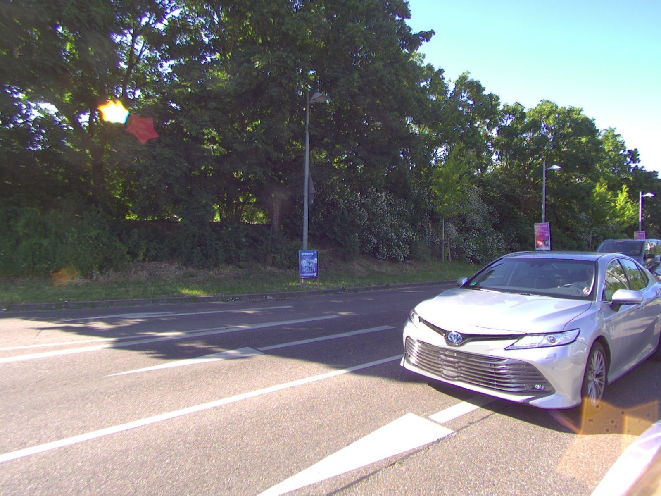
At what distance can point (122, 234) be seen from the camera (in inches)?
568

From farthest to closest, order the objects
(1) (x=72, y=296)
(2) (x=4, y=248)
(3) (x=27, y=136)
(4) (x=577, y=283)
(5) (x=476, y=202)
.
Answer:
(5) (x=476, y=202) → (3) (x=27, y=136) → (2) (x=4, y=248) → (1) (x=72, y=296) → (4) (x=577, y=283)

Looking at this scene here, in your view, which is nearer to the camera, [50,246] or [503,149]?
[50,246]

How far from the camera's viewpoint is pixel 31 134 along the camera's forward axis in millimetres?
14931

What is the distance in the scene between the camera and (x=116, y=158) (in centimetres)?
1153

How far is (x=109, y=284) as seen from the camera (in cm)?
1158

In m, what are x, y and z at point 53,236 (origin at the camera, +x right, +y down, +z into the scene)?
(-8.35, -0.33, 11.99)

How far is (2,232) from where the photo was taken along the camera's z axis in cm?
1168

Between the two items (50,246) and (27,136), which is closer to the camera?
(50,246)

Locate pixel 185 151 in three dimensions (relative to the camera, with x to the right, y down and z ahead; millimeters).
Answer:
(-4670, -2982, 12973)

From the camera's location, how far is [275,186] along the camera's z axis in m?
15.5

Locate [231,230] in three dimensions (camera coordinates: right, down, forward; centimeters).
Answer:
(-378, -64, 1549)

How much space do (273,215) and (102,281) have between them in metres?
6.88

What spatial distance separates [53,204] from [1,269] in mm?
5230

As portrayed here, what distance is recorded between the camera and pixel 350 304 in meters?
10.6

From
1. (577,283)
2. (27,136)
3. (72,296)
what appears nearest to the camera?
(577,283)

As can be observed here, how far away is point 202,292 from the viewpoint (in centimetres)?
1113

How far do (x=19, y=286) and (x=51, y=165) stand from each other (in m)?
6.05

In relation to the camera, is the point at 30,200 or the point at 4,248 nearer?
the point at 4,248

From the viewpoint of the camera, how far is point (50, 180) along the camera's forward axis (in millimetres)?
14669

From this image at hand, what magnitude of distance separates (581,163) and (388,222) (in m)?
19.1

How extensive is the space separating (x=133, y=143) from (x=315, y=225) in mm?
9351

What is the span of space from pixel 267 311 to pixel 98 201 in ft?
32.2
